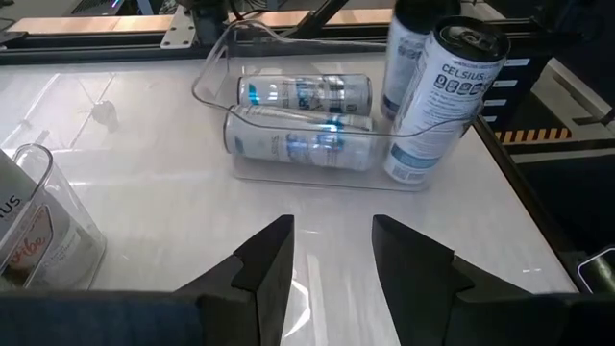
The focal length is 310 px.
Q: move needed by the fingertips to reach the soda can at (462, 61), gripper frame
A: Right: 0.101 meters, up: 0.057 meters, forward: 0.144 meters
